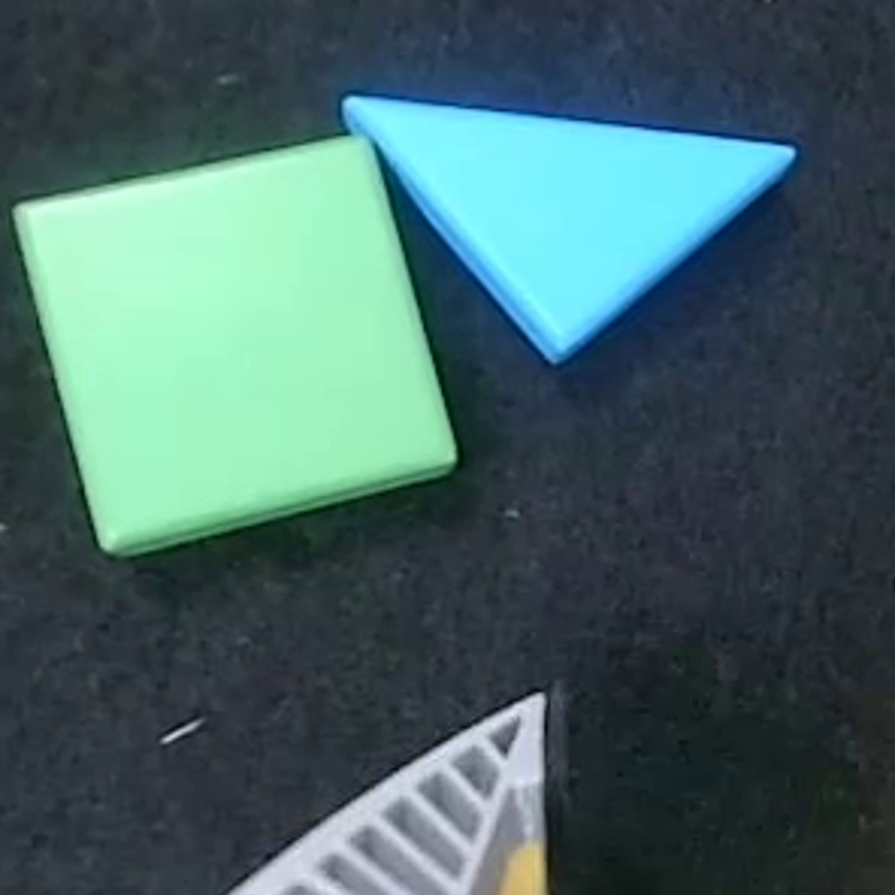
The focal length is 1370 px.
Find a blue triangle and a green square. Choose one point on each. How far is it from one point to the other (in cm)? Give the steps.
Blue triangle: pixel (566, 213), depth ≈ 14.7 cm
Green square: pixel (246, 379), depth ≈ 13.9 cm
Difference across the image ≈ 3.7 cm
Depth difference = 14.7 − 13.9 = 0.8 cm
Straight-line distance = √(difference across the image² + depth difference²) = √(3.7² + 0.8²) = 3.8 cm
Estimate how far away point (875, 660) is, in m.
0.156
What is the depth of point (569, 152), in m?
0.148
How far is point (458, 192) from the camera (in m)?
0.146
